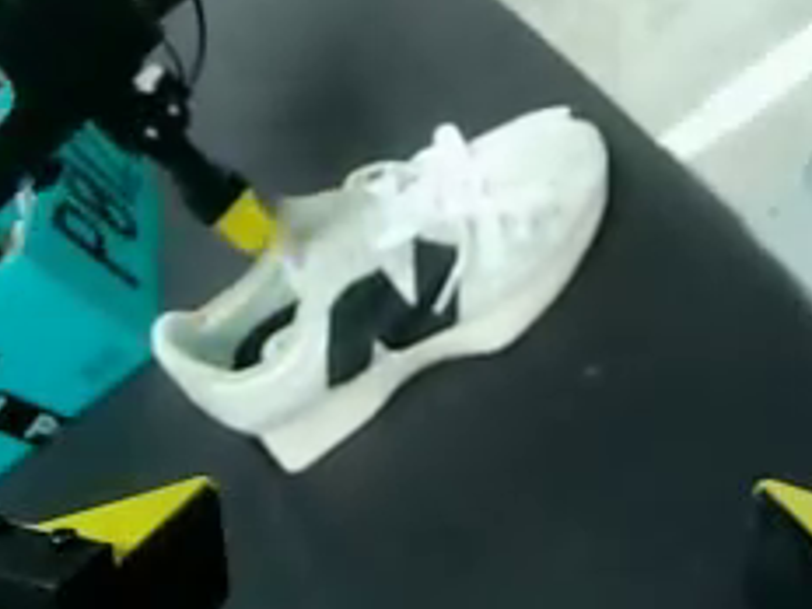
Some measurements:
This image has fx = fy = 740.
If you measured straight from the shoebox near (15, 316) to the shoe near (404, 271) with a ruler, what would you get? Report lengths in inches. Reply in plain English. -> As the crow flies, the shoebox near (15, 316) to the shoe near (404, 271) is 13.3 inches.
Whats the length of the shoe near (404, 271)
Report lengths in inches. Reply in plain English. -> In the real world, the longest dimension of the shoe near (404, 271) is about 10.8 inches.
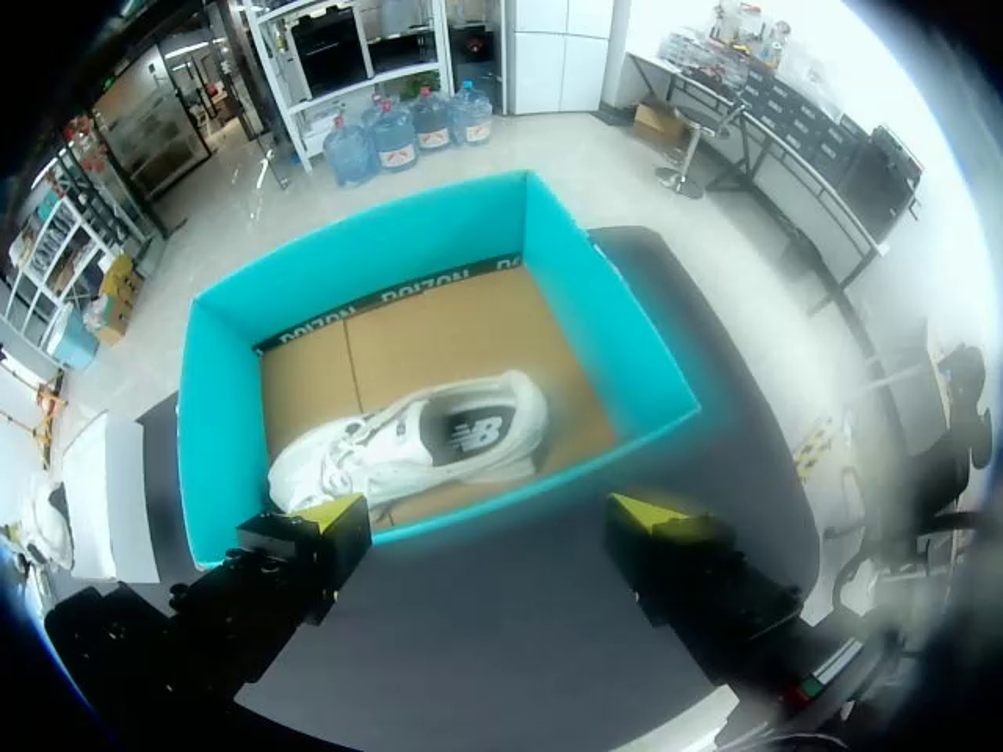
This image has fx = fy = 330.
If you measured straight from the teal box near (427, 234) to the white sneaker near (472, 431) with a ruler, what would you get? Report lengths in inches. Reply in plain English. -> As the crow flies, the teal box near (427, 234) to the white sneaker near (472, 431) is 8.5 inches.
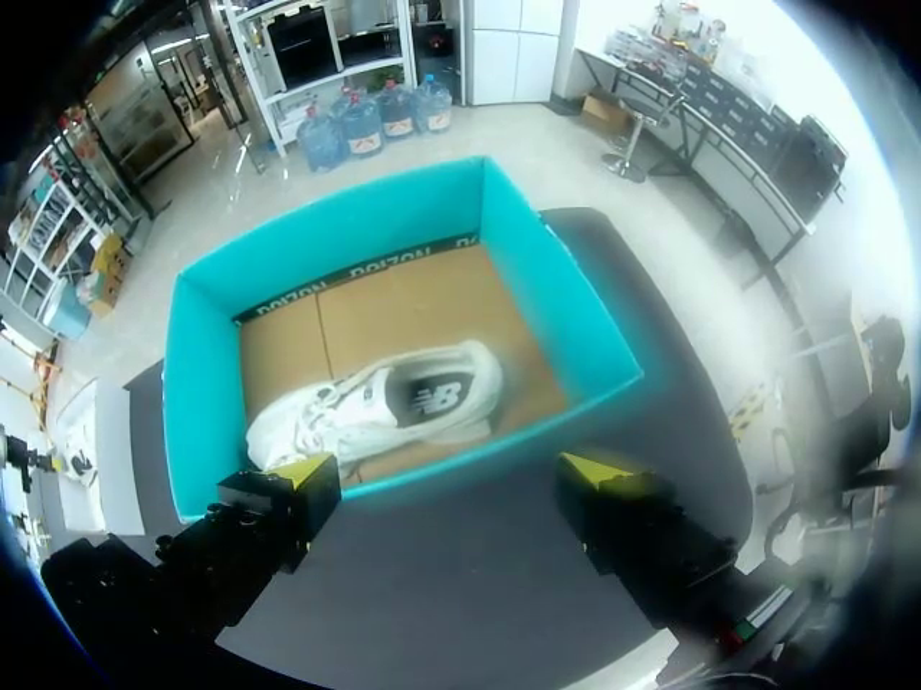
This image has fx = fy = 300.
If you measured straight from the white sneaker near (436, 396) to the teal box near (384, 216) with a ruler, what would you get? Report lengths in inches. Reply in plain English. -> As the crow flies, the white sneaker near (436, 396) to the teal box near (384, 216) is 8.5 inches.
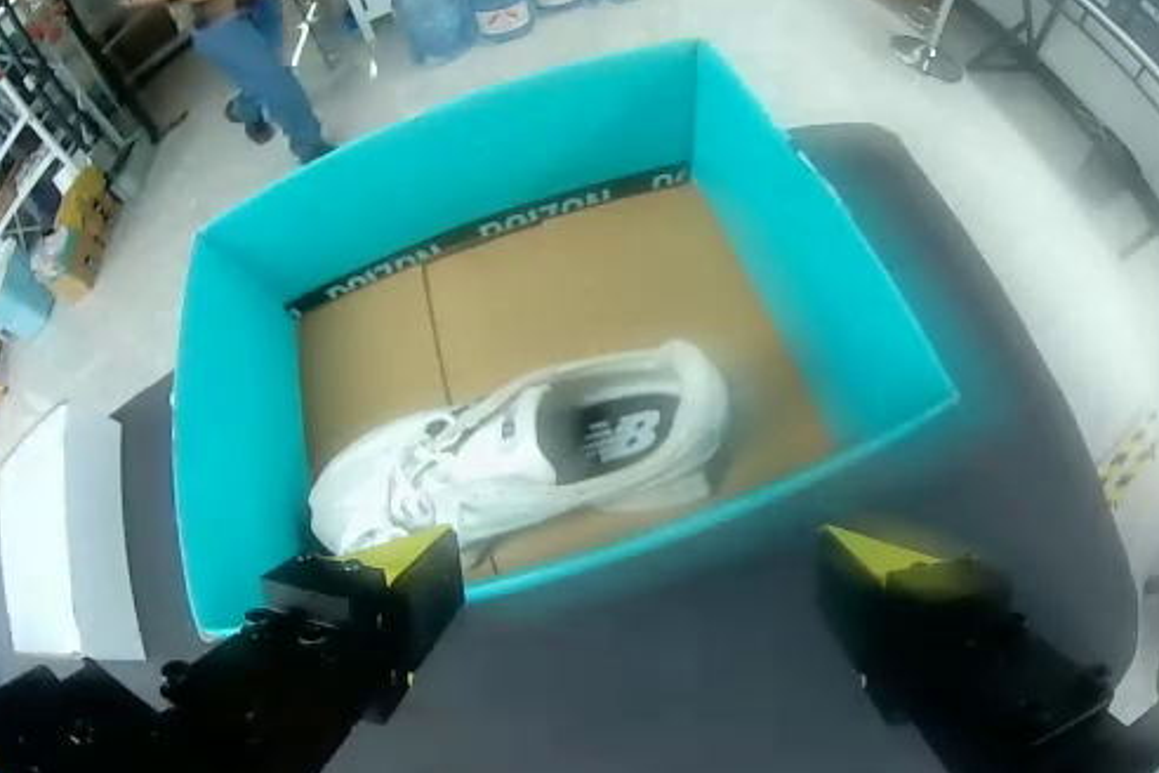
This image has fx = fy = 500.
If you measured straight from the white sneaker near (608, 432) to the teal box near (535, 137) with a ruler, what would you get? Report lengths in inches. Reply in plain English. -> As the crow flies, the white sneaker near (608, 432) to the teal box near (535, 137) is 8.4 inches.
